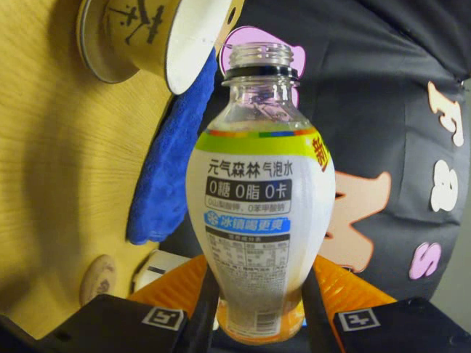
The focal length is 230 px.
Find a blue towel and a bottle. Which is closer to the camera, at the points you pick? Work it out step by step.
Blue towel: at (163, 160), depth ≈ 27.5 cm
Bottle: at (260, 183), depth ≈ 7.1 cm
Compare the depths: 7.1 < 27.5
Closer to the camera: bottle
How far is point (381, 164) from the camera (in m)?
0.72
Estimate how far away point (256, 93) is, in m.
0.09
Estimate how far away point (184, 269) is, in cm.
10.6
